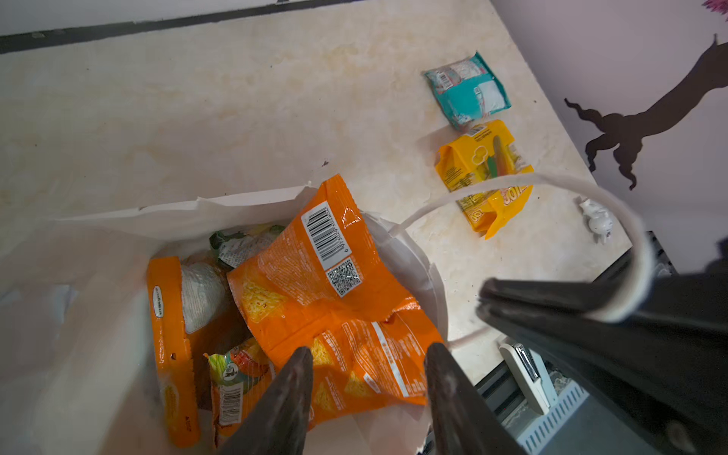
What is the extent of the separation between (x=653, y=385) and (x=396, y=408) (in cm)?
13.6

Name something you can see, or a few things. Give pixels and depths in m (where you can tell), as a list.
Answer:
- big orange packet [315, 283]: 0.147 m
- teal packet [466, 90]: 0.511 m
- yellow packet [484, 173]
- cord handle [552, 181]

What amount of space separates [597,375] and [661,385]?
0.03 metres

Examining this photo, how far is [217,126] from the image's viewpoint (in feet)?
1.31

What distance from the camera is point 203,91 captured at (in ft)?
1.33

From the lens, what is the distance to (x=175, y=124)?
38.3cm

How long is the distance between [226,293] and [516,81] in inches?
27.79

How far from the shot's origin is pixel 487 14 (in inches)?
24.79

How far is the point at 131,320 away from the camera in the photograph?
0.638ft

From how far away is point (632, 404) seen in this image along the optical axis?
8.6 centimetres

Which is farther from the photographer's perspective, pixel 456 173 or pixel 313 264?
pixel 456 173

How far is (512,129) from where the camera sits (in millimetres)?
563

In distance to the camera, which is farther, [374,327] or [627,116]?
[627,116]

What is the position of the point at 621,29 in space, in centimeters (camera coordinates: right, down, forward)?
(51.3, -35.6, 51.4)

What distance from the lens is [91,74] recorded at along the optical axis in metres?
0.37

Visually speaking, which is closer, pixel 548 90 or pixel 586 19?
pixel 586 19

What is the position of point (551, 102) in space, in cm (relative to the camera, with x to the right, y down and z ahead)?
(48.3, -28.1, 67.1)

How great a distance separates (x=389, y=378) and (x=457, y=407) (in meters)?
0.09
